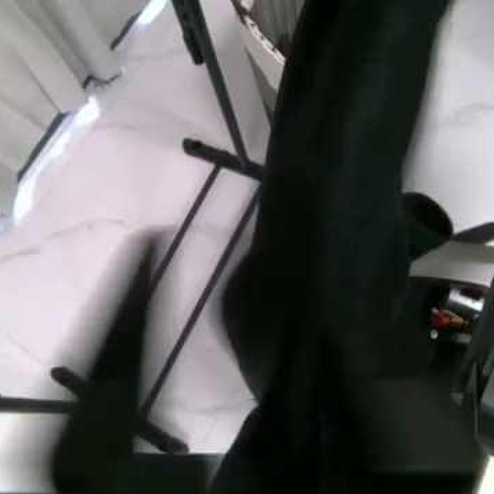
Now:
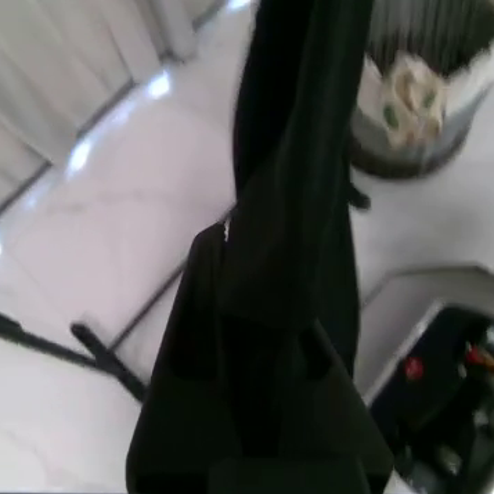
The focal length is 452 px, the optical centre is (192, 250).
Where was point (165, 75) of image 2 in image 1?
[92, 99]
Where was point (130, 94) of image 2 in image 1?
[62, 126]
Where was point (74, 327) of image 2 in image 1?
[53, 371]
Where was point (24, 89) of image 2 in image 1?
out of view
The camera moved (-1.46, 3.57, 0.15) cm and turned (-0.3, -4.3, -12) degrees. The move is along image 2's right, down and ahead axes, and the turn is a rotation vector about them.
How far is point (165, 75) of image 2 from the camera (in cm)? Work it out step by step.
In image 1: (92, 99)
Lens distortion: small
Corrected for the turn = (92, 99) rotated by (0.3, 4.3, 12) degrees = (160, 84)
Disparity in y = 84 - 75 = 9 px, too small to triangulate
Depth by eye ≈ 148.9 cm
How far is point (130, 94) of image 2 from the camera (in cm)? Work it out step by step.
In image 1: (62, 126)
Lens distortion: small
Corrected for the turn = (62, 126) rotated by (0.3, 4.3, 12) degrees = (126, 105)
Disparity in y = 105 - 94 = 11 px
Pixels from centre = 105 - 250 = -145 px
Depth = (focal length × move down - pixels from centre × move ahead) / disparity = (452 × 3.57 - (-145) × 0.15) / 11 = (1613.64 - (-21.75)) / 11 = 1635.39 / 11 = 148.7 cm
